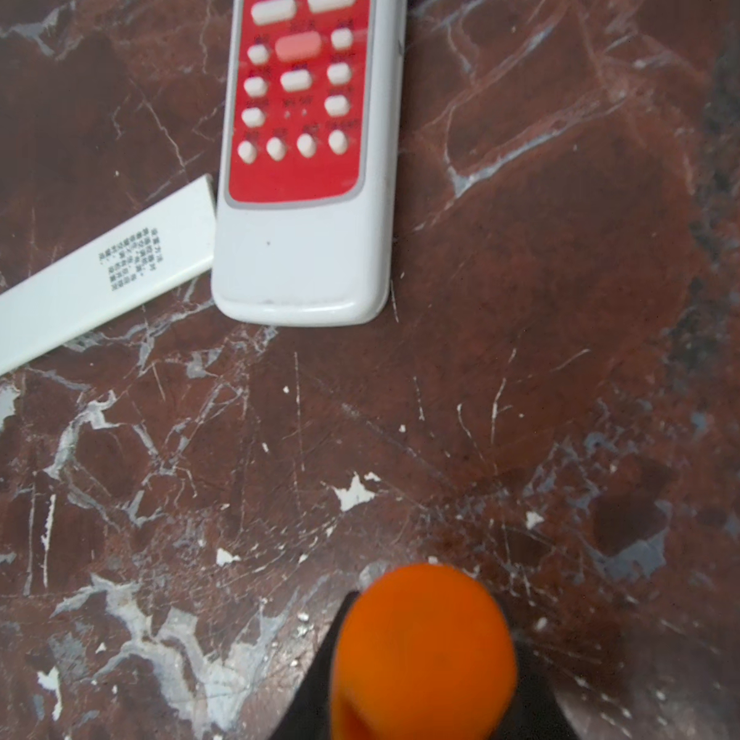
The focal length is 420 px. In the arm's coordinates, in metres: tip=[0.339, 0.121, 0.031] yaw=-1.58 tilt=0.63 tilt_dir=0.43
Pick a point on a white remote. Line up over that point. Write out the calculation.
White remote: pixel (311, 121)
Spot straight below the gripper: (437, 573)
Offset right in the image ~ -0.031 m
Offset up in the image ~ 0.119 m
Image right, in the arm's axes = (cos(yaw), sin(yaw)) = (cos(-1.58), sin(-1.58)) = (-0.009, -1.000)
Image up, in the arm's axes = (-sin(yaw), cos(yaw)) = (1.000, -0.009)
Move = offset right * image right + offset up * image up = -0.031 * (-0.009, -1.000) + 0.119 * (1.000, -0.009) = (0.119, 0.030) m
New position = tip + move = (0.339, 0.121) + (0.119, 0.030) = (0.458, 0.151) m
Distance to move = sqrt(0.119**2 + 0.030**2) = 0.123 m
Already lined up (within 0.02 m)? 0.123 >= 0.02, so no
